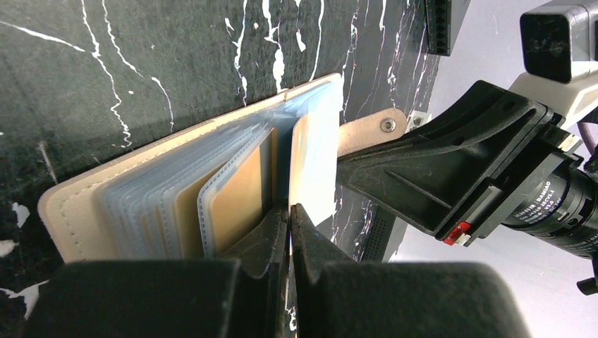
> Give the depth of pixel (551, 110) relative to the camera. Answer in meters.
0.168
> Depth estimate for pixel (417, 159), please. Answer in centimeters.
19.6
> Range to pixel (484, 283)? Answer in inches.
1.3
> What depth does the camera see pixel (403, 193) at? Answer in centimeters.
20.6
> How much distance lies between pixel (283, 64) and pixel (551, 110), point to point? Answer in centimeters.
15.3
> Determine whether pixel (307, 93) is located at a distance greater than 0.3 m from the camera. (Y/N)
N.
